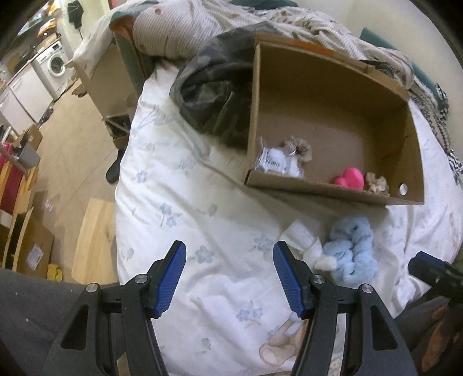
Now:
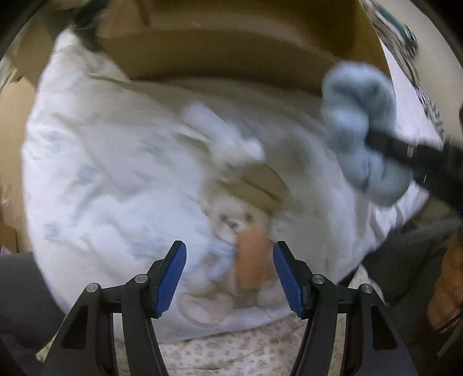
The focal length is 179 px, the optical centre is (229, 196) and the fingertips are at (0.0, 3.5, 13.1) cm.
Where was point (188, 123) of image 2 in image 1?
[290, 236]
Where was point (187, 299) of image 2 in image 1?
[266, 347]
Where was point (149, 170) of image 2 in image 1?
[259, 263]
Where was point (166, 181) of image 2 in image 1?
[270, 271]
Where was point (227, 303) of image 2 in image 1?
[290, 351]
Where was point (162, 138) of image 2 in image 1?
[271, 242]
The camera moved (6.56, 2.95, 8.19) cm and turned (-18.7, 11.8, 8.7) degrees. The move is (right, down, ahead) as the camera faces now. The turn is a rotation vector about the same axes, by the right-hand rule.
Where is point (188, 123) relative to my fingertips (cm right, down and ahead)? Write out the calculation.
In image 1: (290, 236)
Lens distortion: too large to triangulate
Depth by eye ~ 13.6 cm
Right of the camera ~ -3.4 cm
Down from the camera ~ -6.1 cm
From the fingertips = (right, down, depth) - fingertips = (-3.4, -6.1, 13.6) - (0.0, 3.5, 13.1) = (-3.4, -9.6, 0.5) cm
Between the fingers? no
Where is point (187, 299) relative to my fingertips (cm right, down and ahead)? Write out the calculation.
In image 1: (266, 347)
Lens distortion: too large to triangulate
Depth by eye ~ 13.1 cm
Right of the camera ~ -3.5 cm
Down from the camera ~ 8.7 cm
From the fingertips = (right, down, depth) - fingertips = (-3.5, 8.7, 13.1) - (0.0, 3.5, 13.1) = (-3.5, 5.2, 0.0) cm
Between the fingers? no
